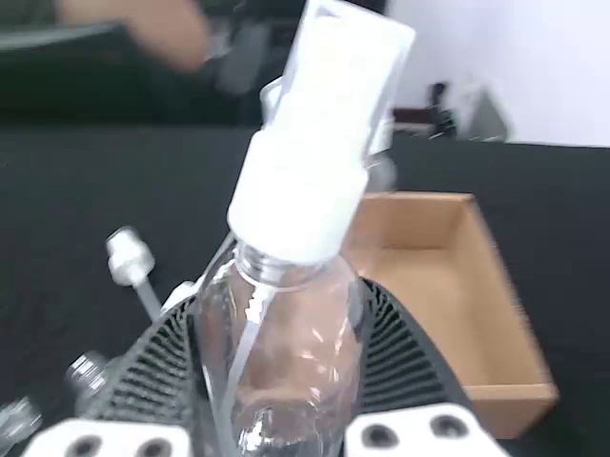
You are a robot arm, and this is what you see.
How much distance separates the camera from the surface at [539, 16]?
about 113.5 centimetres
Can you tell how far the surface at [376, 426] is from the camera?
about 7.5 centimetres
Any idea how far the surface at [141, 373] is from the surface at [539, 16]?
about 136.3 centimetres
Estimate the distance that separates the surface at [130, 278] and the surface at [519, 347].
about 27.0 centimetres
What's the range from the camera to the surface at [553, 200]?
about 41.4 centimetres
For my depth test, please say which of the surface at [130, 278] and the surface at [519, 347] is the farther object.
the surface at [130, 278]
how far away is the surface at [230, 282] from the camera in this shot
about 10.4 centimetres
Depth reading at the surface at [141, 373]?
about 9.2 centimetres
